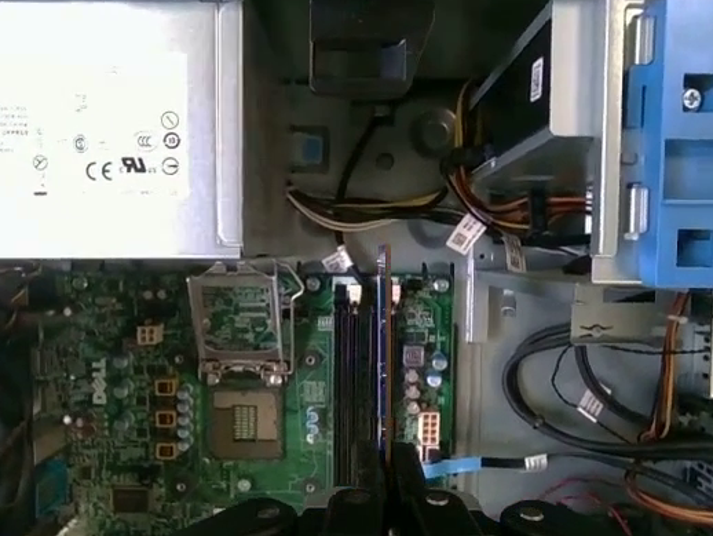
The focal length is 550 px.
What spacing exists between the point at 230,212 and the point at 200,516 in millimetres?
223

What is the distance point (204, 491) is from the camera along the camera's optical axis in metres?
0.308

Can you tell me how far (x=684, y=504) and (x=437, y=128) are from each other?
25.7 cm

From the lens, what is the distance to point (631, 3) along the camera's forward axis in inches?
6.37

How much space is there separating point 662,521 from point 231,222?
30.0 centimetres

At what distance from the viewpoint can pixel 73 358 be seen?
304mm

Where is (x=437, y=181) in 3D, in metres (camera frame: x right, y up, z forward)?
(0.046, 0.049, 0.314)

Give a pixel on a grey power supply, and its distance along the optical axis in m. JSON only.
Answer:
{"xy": [59, 108], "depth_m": 0.162}

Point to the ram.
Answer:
(384, 354)

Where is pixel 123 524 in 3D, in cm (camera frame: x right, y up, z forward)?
(-13.7, -15.0, 30.8)

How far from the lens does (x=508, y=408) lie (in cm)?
32.4

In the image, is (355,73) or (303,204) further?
(303,204)

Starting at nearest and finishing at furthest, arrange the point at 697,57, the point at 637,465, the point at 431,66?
the point at 697,57 < the point at 431,66 < the point at 637,465

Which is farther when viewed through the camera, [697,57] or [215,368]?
[215,368]

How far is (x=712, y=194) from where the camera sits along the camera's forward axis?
16.0 cm

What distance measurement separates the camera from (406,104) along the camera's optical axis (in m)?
0.314

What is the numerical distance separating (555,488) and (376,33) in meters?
0.279

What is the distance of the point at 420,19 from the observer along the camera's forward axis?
16.4cm

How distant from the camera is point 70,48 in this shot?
6.35 inches
